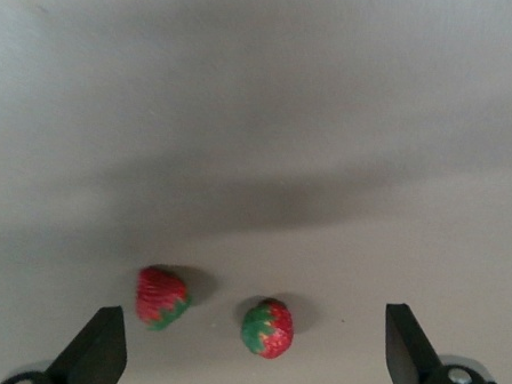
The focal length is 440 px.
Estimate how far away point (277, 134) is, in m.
0.240
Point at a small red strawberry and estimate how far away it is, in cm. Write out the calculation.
Pixel: (268, 321)
Edges: (246, 345), (291, 314)
Apparent size = √((291 − 246)² + (345 − 314)²) = 55 px
Physical size ≈ 3.3 cm
Depth = focal length × physical size ÷ apparent size = 440 × 3.3 ÷ 55 = 26.4 cm
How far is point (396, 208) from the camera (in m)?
0.252
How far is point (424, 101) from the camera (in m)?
0.227
